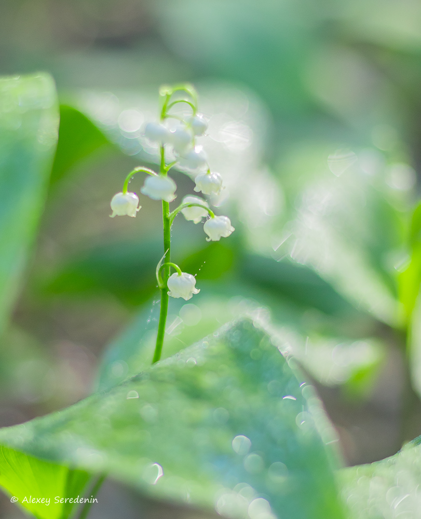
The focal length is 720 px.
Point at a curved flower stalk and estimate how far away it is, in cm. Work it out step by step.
Pixel: (168, 190)
Edges: (156, 360), (179, 86)
Apparent span = √((179 − 156)² + (360 − 86)²) = 275 px
Physical span ≈ 6.9 cm
Depth = focal length × physical span / apparent span = 720 × 6.9 / 275 = 18.1 cm
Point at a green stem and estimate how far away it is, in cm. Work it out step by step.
Pixel: (166, 270)
Edges: (157, 360), (163, 147)
Apparent span = √((163 − 157)² + (360 − 147)²) = 213 px
Physical span ≈ 5.4 cm
Depth = focal length × physical span / apparent span = 720 × 5.4 / 213 = 18.3 cm
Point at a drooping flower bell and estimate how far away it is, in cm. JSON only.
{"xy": [160, 188], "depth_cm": 17.3}
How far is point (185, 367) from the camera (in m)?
0.169
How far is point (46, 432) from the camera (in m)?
0.159
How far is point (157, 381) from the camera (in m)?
0.167
